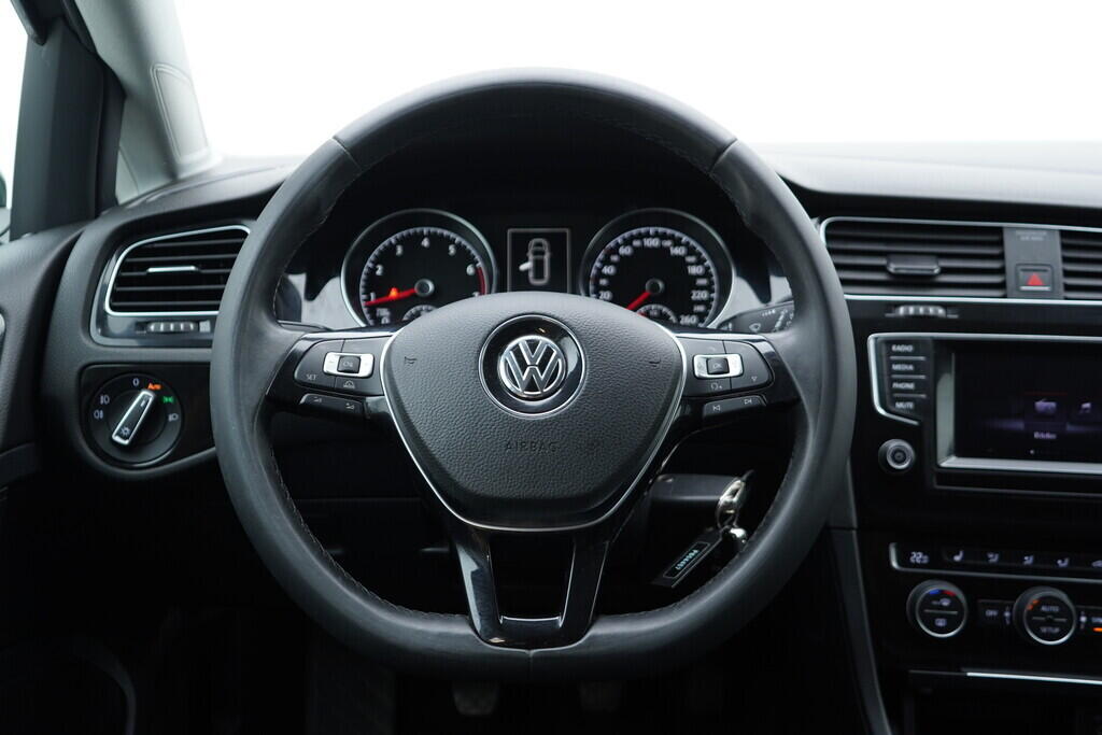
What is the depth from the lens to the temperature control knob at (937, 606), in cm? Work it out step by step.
Edges: (908, 610), (968, 610)
Actual size across the view ~ 4.3 cm
Size in pixels = 968 - 908 = 60 px
Focal length ~ 1100 px
Distance from the camera = focal length * actual size / size in pixels = 1100 * 4.3 / 60 = 78.8 cm
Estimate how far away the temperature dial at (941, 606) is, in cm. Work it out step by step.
Edges: (907, 609), (968, 609)
Actual size across the view ~ 4.3 cm
Size in pixels = 968 - 907 = 61 px
Distance from the camera = focal length * actual size / size in pixels = 1100 * 4.3 / 61 = 77.5 cm
